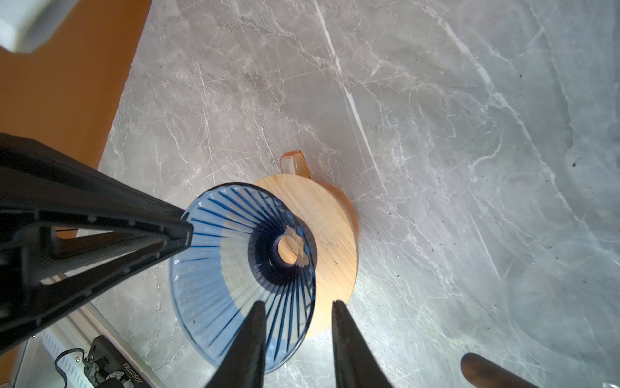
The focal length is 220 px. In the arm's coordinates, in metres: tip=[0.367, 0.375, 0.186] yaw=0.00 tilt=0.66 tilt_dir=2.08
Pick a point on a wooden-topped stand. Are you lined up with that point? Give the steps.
Wooden-topped stand: pixel (315, 201)
Spot straight below the gripper: (333, 270)
Error right in the picture: about -0.013 m
Error up in the picture: about 0.048 m
Picture right, in the arm's axes = (cos(yaw), sin(yaw)) = (cos(0.00), sin(0.00)) = (1.000, 0.000)
Picture up, in the arm's axes = (-sin(yaw), cos(yaw)) = (0.000, 1.000)
Move = error right * picture right + error up * picture up = -0.013 * (1.000, 0.000) + 0.048 * (0.000, 1.000) = (-0.013, 0.048) m
New position = tip + move = (0.367, 0.375) + (-0.013, 0.048) = (0.354, 0.423) m
Distance to move = sqrt((-0.013)^2 + 0.048^2) = 0.050 m
Lined up (within 0.02 m)? 0.050 >= 0.02, so no
